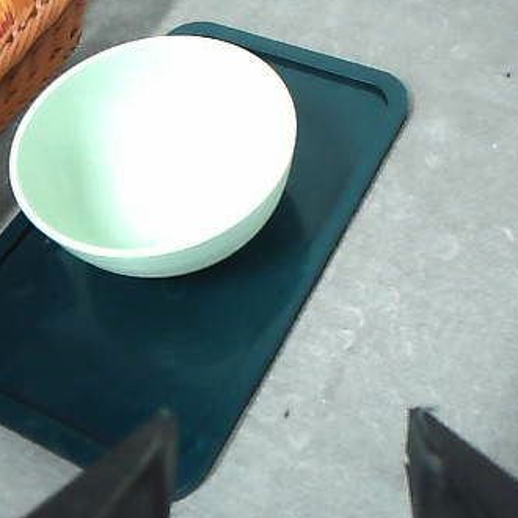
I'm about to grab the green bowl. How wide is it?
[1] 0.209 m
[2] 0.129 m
[2]
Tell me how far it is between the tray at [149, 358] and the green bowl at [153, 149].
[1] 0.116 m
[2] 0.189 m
[1]
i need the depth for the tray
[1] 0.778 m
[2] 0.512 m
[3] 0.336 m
[3]
